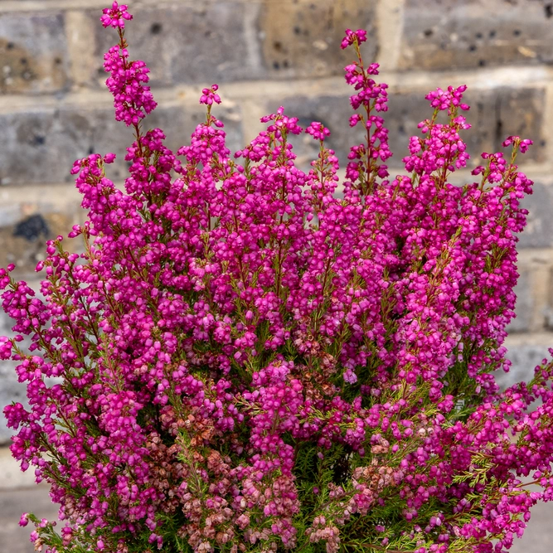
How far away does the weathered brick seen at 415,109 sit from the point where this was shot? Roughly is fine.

From where the picture was taken, the weathered brick seen at 415,109 is about 86 centimetres away.

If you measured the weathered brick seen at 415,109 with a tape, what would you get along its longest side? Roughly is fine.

The actual length of the weathered brick seen at 415,109 is close to 22 centimetres.

